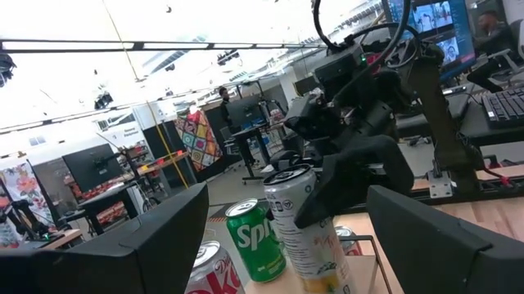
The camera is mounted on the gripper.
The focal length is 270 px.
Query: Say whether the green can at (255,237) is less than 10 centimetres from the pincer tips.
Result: no
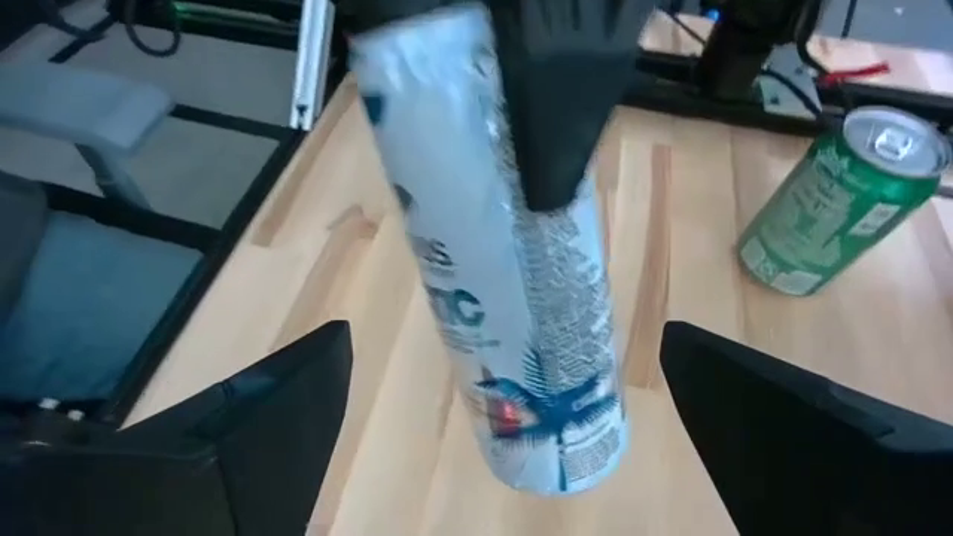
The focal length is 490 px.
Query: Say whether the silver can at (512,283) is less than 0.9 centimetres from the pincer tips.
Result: no
